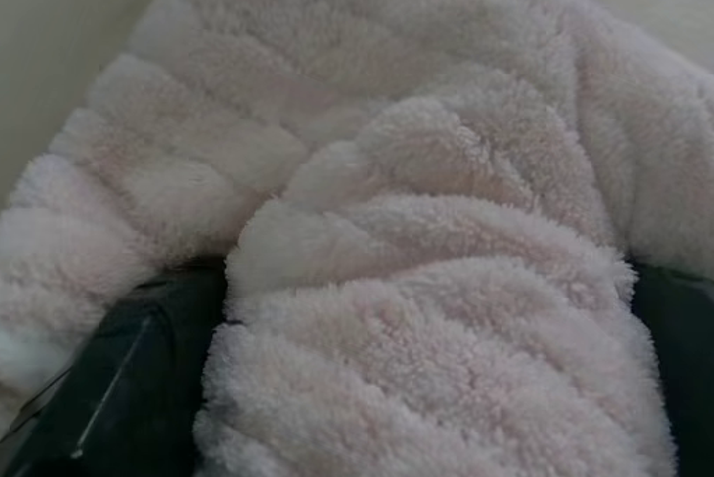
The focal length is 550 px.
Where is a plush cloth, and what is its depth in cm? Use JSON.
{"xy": [410, 246], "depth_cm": 7.1}
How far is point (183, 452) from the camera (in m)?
0.070
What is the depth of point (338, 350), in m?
0.066
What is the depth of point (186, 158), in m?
0.091
